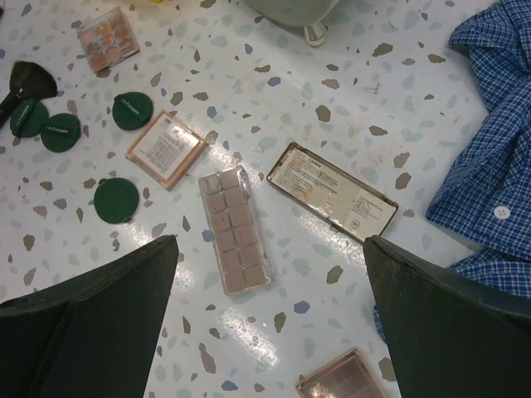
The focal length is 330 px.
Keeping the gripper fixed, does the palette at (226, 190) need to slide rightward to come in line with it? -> yes
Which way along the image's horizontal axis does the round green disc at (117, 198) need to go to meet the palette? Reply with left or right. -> right
